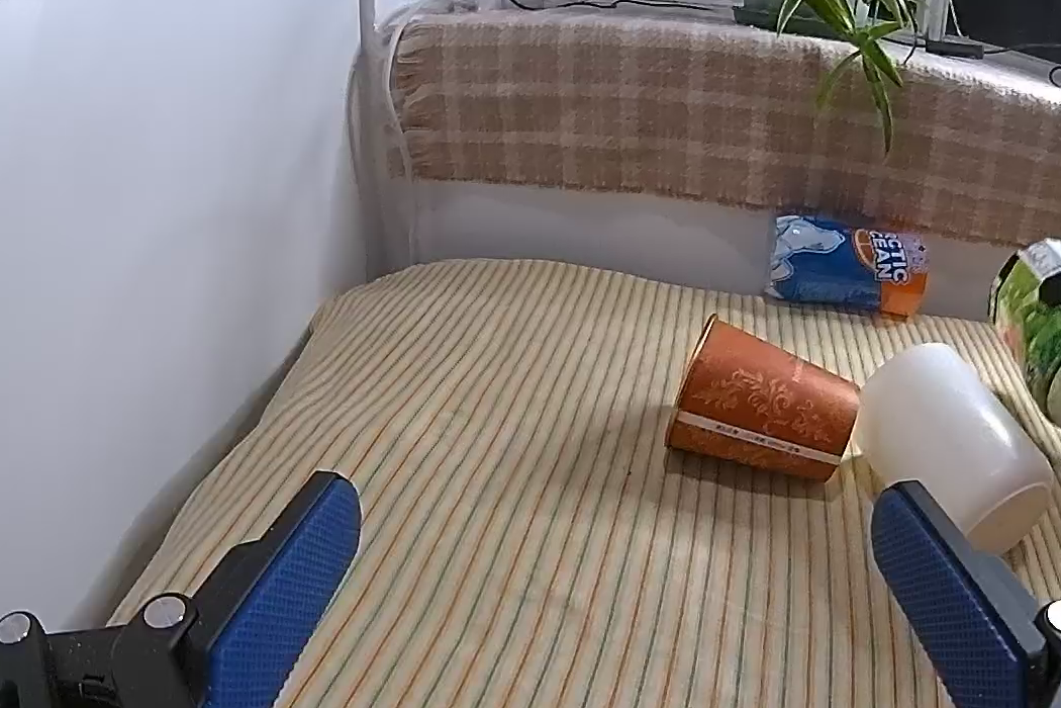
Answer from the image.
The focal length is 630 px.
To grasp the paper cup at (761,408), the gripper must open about 6 centimeters.
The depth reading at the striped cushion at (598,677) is 21 centimeters.
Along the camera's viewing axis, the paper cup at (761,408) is 28 centimeters out.
